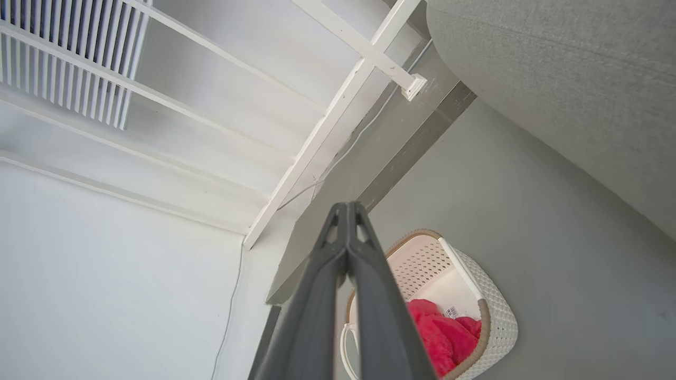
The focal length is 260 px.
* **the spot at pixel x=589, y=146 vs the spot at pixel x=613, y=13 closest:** The spot at pixel x=613, y=13.
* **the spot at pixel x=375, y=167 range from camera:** 78.9 cm.
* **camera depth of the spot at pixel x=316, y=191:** 113.6 cm.
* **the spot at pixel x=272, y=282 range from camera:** 113.6 cm.
